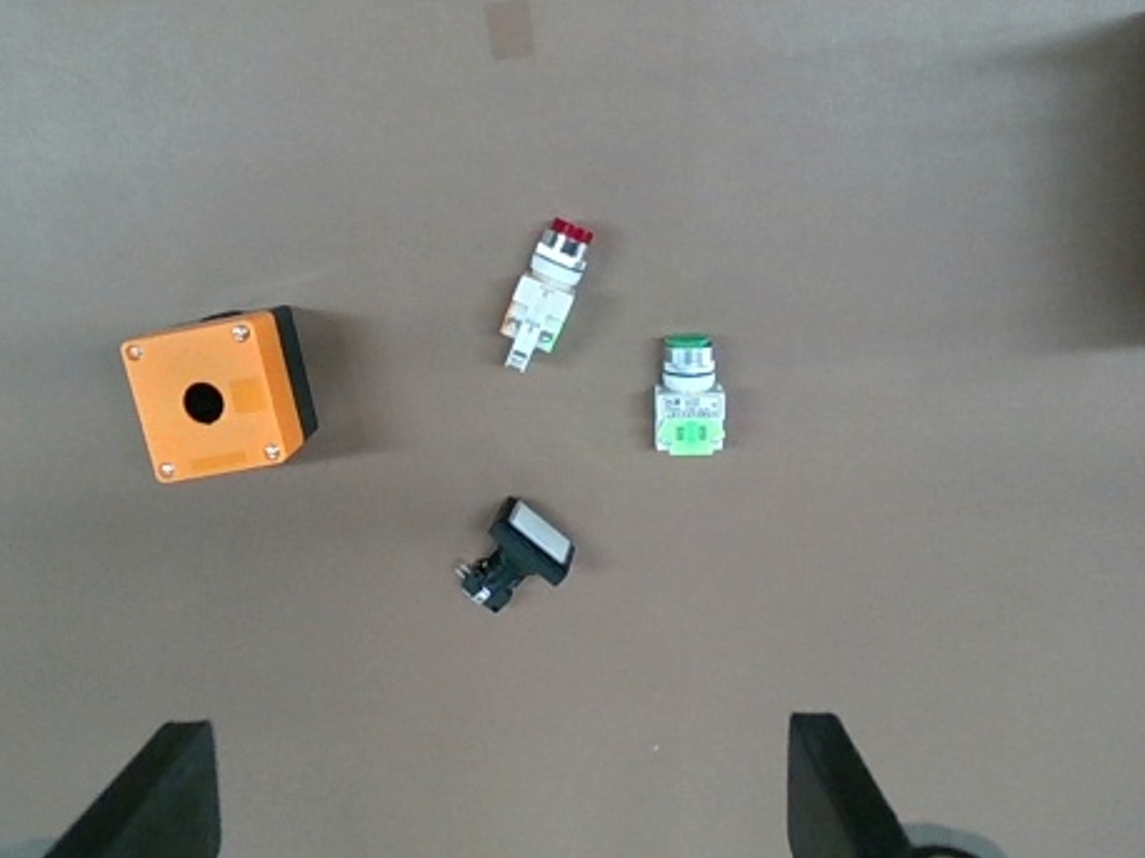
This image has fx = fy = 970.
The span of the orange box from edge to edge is 8.9 cm.
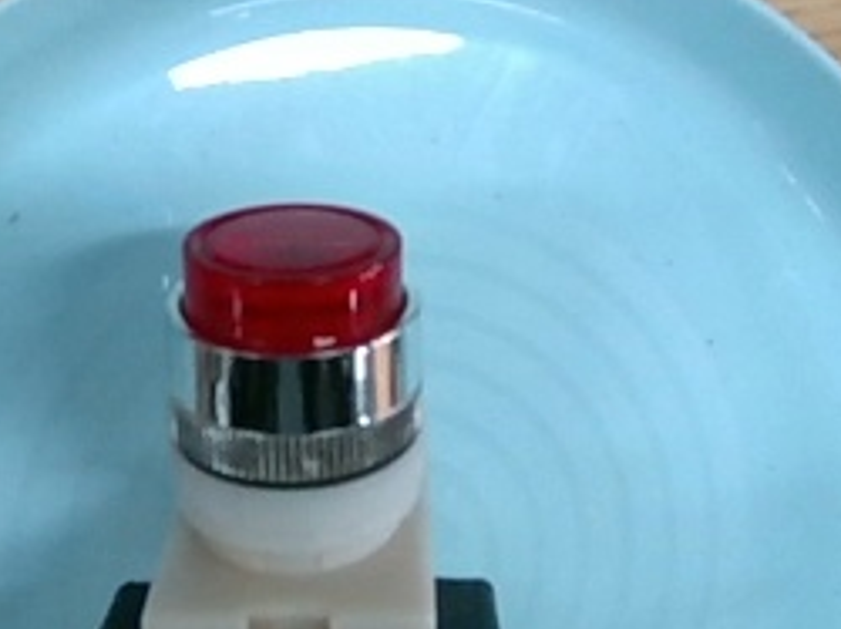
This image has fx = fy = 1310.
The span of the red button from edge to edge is 2.2 cm.
